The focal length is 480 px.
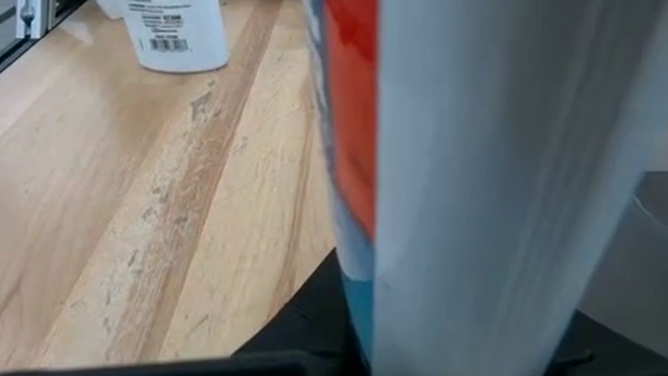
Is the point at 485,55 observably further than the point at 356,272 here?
No

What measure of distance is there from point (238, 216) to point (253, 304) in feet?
0.176

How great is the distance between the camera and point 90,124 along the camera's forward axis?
12.04 inches

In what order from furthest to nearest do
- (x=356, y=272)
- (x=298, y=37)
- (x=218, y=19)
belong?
(x=298, y=37)
(x=218, y=19)
(x=356, y=272)

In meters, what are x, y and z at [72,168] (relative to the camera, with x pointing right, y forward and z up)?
(-0.143, 0.273, 0.011)

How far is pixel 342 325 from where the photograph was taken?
0.069 m

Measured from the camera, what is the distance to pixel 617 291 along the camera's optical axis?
19.8 cm

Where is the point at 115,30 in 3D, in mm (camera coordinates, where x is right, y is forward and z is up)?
(-181, 411, 131)

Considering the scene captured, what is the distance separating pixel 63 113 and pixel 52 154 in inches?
1.73

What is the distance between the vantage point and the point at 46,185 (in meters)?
0.262

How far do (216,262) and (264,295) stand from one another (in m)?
0.030

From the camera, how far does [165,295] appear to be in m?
0.205

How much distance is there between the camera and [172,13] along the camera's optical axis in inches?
12.70

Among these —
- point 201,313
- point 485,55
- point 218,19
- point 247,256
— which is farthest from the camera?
point 218,19

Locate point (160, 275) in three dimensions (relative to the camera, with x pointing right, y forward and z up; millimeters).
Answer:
(-75, 214, -38)

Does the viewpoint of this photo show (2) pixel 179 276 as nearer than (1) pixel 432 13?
No

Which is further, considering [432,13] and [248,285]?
[248,285]

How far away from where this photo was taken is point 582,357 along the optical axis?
58 millimetres

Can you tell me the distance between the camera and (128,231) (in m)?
0.235

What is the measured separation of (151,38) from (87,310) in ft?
0.670

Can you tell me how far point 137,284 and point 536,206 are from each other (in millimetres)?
199

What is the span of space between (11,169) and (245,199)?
0.134 metres

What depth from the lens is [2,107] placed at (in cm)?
32.3
